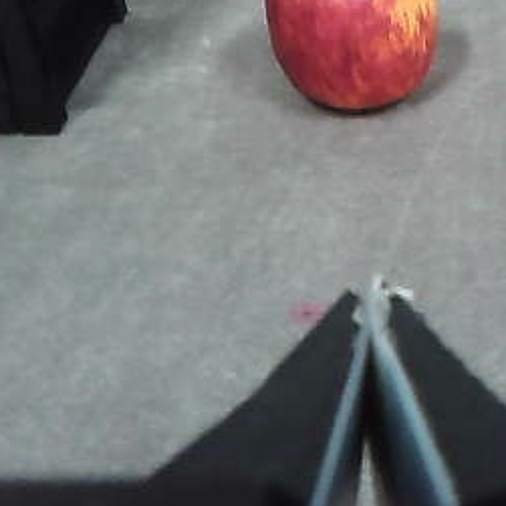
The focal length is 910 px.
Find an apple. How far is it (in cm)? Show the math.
Position in the image: (349, 1)
Edges: (268, 27), (435, 21)
Apparent size = √((435 − 268)² + (27 − 21)²) = 167 px
Actual size ≈ 6.9 cm
Depth = focal length × actual size / apparent size = 910 × 6.9 / 167 = 37.6 cm
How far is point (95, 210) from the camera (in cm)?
34.7
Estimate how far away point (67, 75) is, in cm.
41.9
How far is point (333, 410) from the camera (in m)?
0.09
